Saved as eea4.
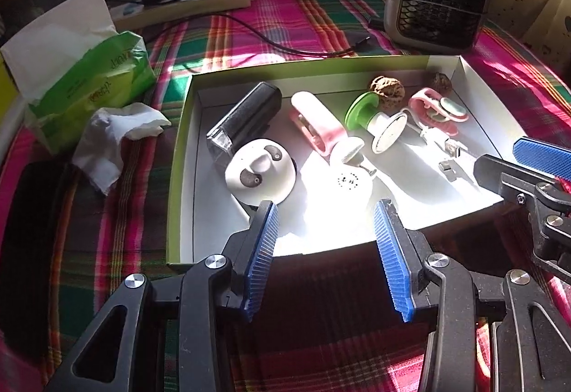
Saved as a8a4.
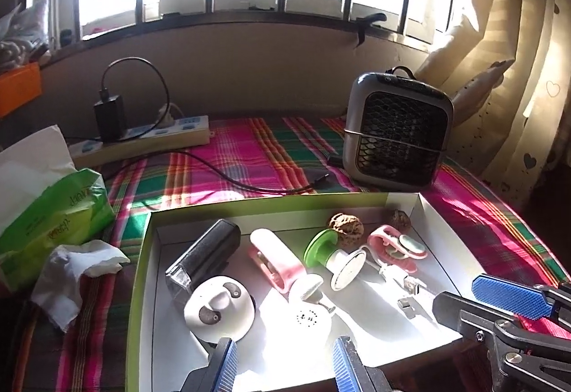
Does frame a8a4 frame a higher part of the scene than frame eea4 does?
yes
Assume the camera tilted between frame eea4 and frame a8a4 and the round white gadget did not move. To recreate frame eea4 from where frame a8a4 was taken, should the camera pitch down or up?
down
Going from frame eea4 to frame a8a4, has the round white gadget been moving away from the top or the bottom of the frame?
the top
